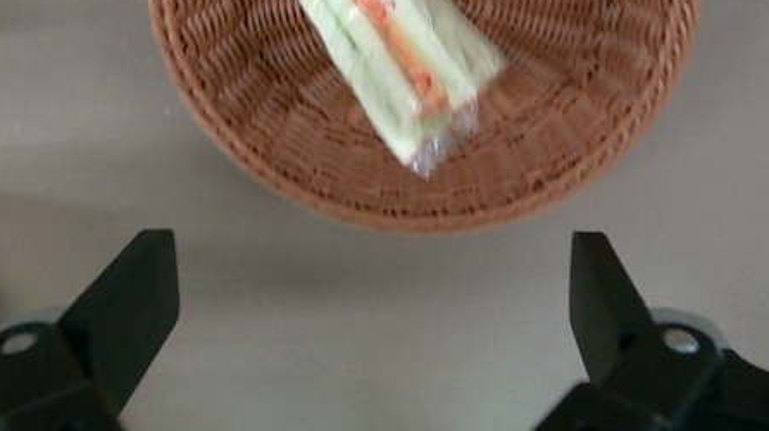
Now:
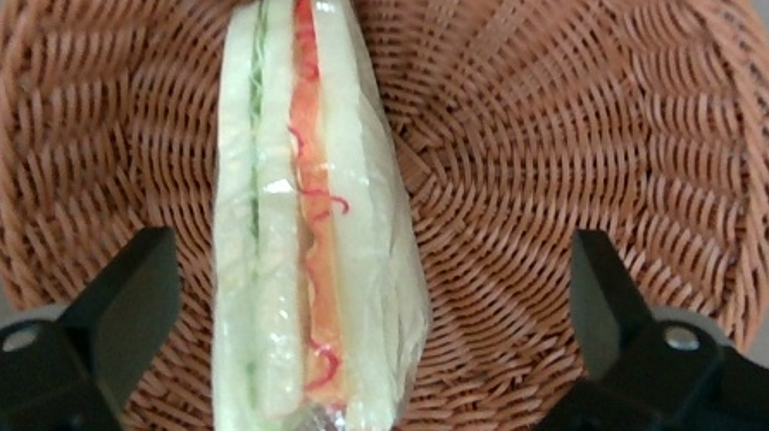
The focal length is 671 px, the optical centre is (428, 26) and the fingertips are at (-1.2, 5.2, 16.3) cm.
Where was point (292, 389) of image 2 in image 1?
[415, 104]
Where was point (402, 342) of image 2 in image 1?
[472, 60]
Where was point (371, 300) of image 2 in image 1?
[429, 39]
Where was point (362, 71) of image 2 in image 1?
out of view
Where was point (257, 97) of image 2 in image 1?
out of view
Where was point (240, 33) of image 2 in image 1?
out of view
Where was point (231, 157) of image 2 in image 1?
[321, 19]
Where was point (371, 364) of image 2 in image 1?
[446, 69]
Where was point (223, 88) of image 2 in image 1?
out of view
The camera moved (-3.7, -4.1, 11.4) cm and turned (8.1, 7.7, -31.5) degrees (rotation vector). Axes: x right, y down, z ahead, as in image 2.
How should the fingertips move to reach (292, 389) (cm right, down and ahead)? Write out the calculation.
In image 1: (415, 104)
Lens distortion: small
With the camera's turn undone = (415, 104) rotated by (-8.1, -7.7, 31.5) degrees = (260, 156)
Parallax in y = 156 - 389 = -233 px
Pixels from centre = 156 - 26 = 130 px
Depth = (focal length · move down - pixels from centre · move ahead) / parallax = (671 · (-4.1) - 130 · 11.4) / (-233) = (-2751.1 - 1482) / (-233) = -4233.1 / (-233) = 18.2 cm
Right of the camera = (x - centre x) · depth / focal length = (292 - 428) · 18.2 / 671 = -3.7 cm
Down from the camera = (y - centre y) · depth / focal length = (389 - 26) · 18.2 / 671 = 9.8 cm
From the fingertips = (right, down, depth) - fingertips = (-3.7, 9.8, 18.2) - (-1.2, 5.2, 16.3) = (-2.5, 4.6, 1.9) cm
Between the fingers? no
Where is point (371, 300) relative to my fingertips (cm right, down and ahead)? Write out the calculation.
In image 1: (429, 39)
Lens distortion: small
With the camera's turn undone = (429, 39) rotated by (-8.1, -7.7, 31.5) degrees = (309, 105)
Parallax in y = 105 - 300 = -195 px
Pixels from centre = 105 - 26 = 79 px
Depth = (focal length · move down - pixels from centre · move ahead) / parallax = (671 · (-4.1) - 79 · 11.4) / (-195) = (-2751.1 - 900.6) / (-195) = -3651.7 / (-195) = 18.7 cm
Right of the camera = (x - centre x) · depth / focal length = (371 - 428) · 18.7 / 671 = -1.6 cm
Down from the camera = (y - centre y) · depth / focal length = (300 - 26) · 18.7 / 671 = 7.6 cm
From the fingertips = (right, down, depth) - fingertips = (-1.6, 7.6, 18.7) - (-1.2, 5.2, 16.3) = (-0.4, 2.4, 2.4) cm
Between the fingers? no
